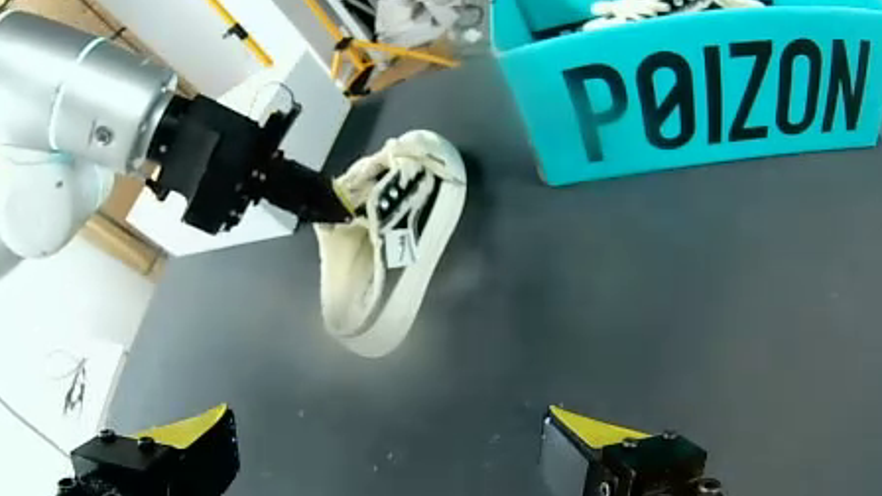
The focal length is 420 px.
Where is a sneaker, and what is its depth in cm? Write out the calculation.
Location: (404, 191)
Edges: (336, 338), (427, 132)
Apparent size = √((427 - 336)² + (338 - 132)²) = 225 px
Real size ≈ 22.8 cm
Distance from the camera = focal length · real size / apparent size = 420 · 22.8 / 225 = 42.6 cm
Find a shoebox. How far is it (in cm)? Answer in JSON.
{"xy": [680, 89], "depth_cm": 24.6}
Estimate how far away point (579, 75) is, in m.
0.271
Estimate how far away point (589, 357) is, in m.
0.284
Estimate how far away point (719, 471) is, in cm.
18.5
